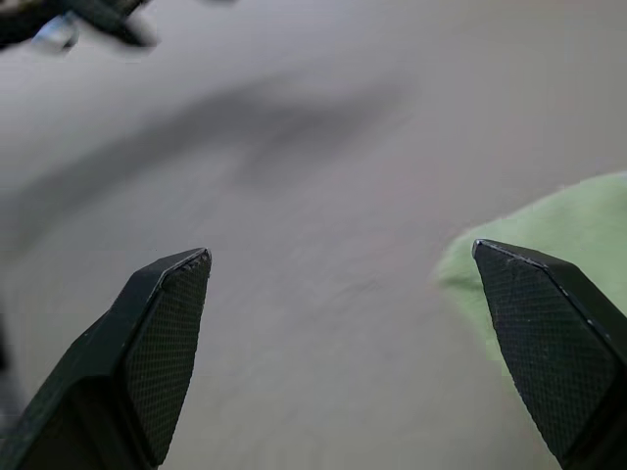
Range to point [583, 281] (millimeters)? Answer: 73 millimeters.
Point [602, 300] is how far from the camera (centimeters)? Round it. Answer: 7 centimeters.
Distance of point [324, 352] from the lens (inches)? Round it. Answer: 8 inches.
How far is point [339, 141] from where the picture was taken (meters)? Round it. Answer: 0.31 meters.
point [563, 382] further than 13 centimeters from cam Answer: No.
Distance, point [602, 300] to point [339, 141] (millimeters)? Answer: 258 millimeters.
